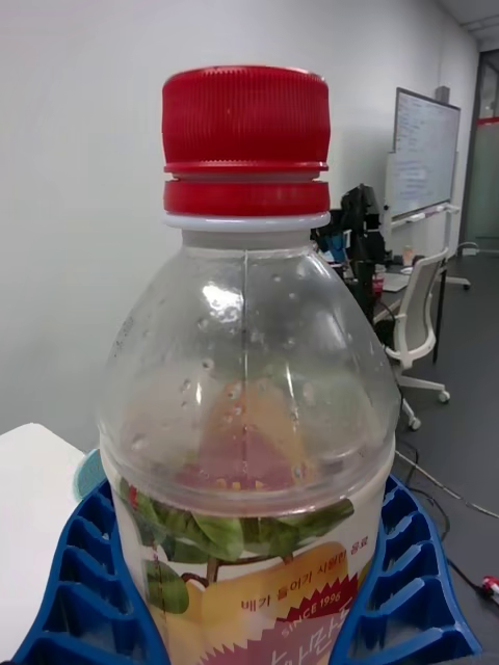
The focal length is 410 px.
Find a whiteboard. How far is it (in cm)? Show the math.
Position in the image: (425, 156)
Opposite edges: (415, 213), (430, 98)
Size in the image = sqrt((430 - 415)^2 + (213 - 98)^2) = 116 px
True size ≈ 90.5 cm
Depth = focal length * true size / size in the image = 410 * 90.5 / 116 = 319.9 cm
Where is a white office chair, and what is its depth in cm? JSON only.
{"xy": [417, 312], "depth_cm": 220.5}
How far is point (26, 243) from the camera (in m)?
1.374
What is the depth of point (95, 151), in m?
1.503
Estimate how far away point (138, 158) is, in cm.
164.9
